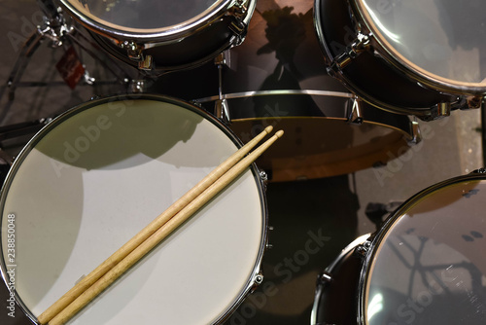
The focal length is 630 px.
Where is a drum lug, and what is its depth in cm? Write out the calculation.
Location: (350, 53)
Edge pixels: (329, 72), (368, 36)
Apparent size = √((368 − 329)² + (72 − 36)²) = 53 px
Real size ≈ 8.0 cm
Distance = focal length × real size ÷ apparent size = 630 × 8.0 ÷ 53 = 95.1 cm
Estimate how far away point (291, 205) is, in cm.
132.5
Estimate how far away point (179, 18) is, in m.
0.923
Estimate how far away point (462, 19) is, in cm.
95.4
